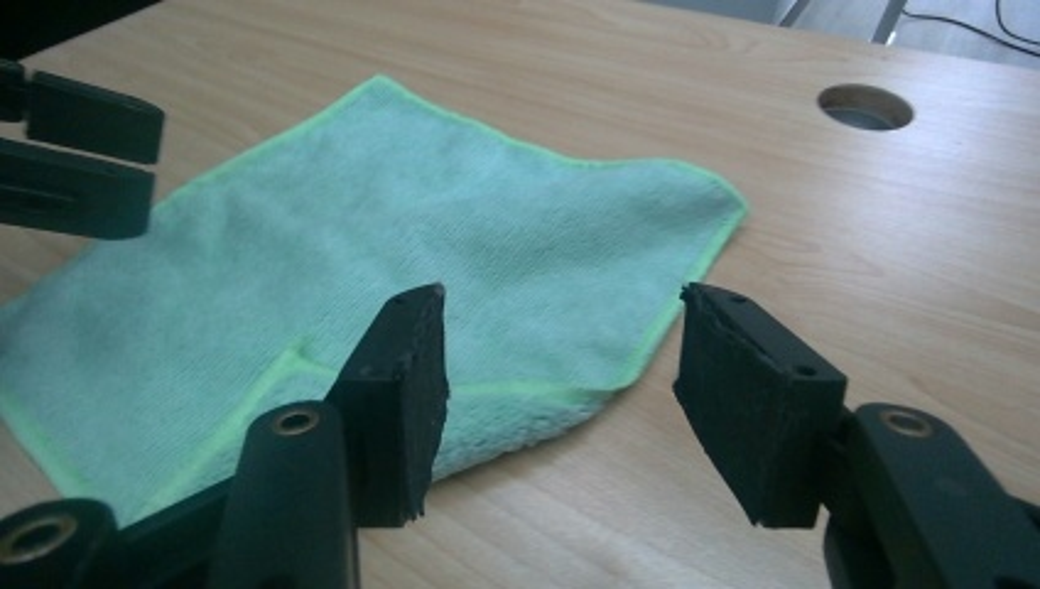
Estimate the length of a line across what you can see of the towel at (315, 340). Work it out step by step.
Physical span ≈ 26.9 cm
Opposite edges: (57, 487), (635, 160)
Span in pixels = √((635 - 57)² + (487 - 160)²) = 664 px
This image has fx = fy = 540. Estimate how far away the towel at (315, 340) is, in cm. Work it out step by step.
Distance = focal length × physical span / span in pixels = 540 × 26.9 / 664 = 21.9 cm
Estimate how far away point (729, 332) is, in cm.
8.4
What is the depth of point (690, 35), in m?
0.372
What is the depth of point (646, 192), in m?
0.252
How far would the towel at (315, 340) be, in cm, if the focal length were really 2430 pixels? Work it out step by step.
Distance = focal length × physical span / span in pixels = 2430 × 26.9 / 664 = 98.4 cm
